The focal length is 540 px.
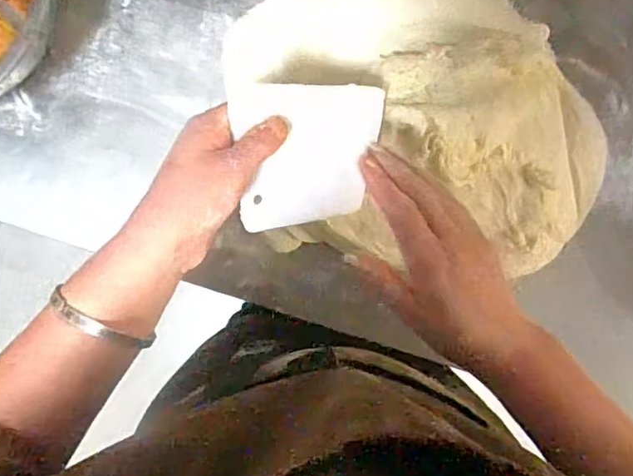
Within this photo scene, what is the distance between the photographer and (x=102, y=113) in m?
0.518

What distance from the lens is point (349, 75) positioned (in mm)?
460

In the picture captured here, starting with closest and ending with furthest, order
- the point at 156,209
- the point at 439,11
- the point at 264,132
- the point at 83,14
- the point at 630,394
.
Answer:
the point at 156,209 → the point at 264,132 → the point at 439,11 → the point at 83,14 → the point at 630,394

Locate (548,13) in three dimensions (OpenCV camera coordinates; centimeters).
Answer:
(22.7, -21.9, 52.5)

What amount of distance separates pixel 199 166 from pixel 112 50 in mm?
286

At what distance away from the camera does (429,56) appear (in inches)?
17.39

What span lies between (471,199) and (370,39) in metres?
0.164

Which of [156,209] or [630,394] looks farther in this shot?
[630,394]

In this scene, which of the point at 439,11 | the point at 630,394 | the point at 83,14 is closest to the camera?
the point at 439,11

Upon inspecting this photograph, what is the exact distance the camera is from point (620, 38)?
20.59 inches

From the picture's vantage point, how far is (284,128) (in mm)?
339

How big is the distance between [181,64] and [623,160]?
44.3 centimetres

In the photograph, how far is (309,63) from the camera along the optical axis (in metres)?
0.461

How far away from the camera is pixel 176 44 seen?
517 millimetres

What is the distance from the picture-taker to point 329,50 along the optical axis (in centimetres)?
46.0

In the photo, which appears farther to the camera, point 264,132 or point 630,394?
point 630,394

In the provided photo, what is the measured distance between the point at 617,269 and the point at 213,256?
1.358 feet

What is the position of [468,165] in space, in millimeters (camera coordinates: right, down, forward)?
(129, -62, 459)

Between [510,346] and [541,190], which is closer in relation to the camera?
[510,346]

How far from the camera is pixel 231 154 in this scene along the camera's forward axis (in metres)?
0.312

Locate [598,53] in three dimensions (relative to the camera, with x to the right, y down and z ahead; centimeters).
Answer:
(27.8, -18.1, 52.8)

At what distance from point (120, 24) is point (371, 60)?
0.806 ft

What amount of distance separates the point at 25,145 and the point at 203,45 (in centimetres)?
19.3
